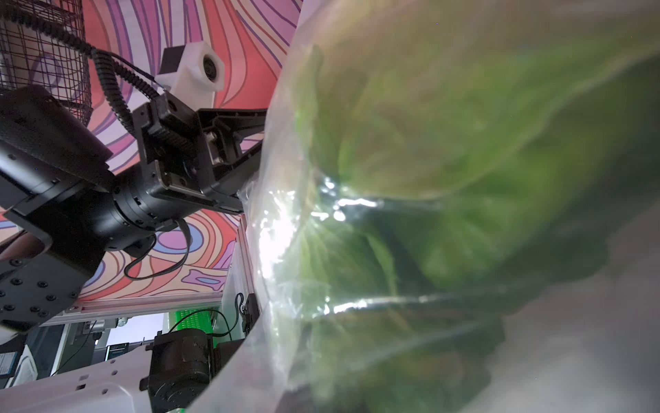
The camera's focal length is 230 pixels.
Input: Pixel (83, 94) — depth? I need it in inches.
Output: 14.2 inches
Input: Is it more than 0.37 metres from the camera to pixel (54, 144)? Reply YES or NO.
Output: NO
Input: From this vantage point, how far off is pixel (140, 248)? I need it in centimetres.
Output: 23.1 centimetres
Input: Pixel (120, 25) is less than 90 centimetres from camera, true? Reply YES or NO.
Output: YES
